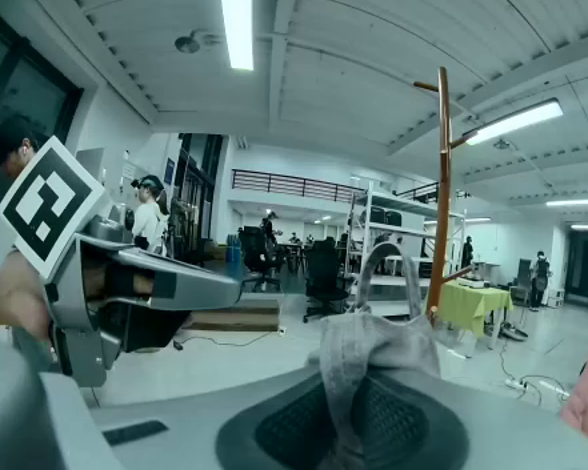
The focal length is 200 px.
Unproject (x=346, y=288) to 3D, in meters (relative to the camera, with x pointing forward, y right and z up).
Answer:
(2.693, 0.717, -0.751)

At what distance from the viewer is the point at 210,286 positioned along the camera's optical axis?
0.523 feet

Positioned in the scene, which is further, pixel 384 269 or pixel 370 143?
pixel 384 269

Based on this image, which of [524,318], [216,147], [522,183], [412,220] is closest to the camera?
[524,318]

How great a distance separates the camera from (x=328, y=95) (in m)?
2.116

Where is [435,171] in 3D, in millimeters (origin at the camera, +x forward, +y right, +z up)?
(3029, 2473, 1264)

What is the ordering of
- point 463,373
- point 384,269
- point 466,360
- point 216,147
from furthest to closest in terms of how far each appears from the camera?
1. point 216,147
2. point 384,269
3. point 466,360
4. point 463,373

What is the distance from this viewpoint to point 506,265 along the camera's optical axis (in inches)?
123.67

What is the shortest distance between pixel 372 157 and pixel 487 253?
408.3cm

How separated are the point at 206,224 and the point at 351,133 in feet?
17.585

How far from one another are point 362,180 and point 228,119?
528.5 centimetres

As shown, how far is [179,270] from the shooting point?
144mm

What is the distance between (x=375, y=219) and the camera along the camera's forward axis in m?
2.517

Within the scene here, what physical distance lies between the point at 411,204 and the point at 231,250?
5276mm

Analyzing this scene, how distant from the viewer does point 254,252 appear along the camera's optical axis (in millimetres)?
3294

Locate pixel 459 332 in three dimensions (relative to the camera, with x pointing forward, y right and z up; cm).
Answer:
(188.5, 216.6, -128.5)

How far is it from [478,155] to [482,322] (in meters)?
2.580

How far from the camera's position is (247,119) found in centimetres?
281.8

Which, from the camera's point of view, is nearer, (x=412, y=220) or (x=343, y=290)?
(x=343, y=290)

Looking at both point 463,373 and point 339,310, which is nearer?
point 463,373

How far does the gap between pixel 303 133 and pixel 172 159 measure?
2.492 metres

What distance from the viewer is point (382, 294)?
3239 mm

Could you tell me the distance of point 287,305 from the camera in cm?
296.0
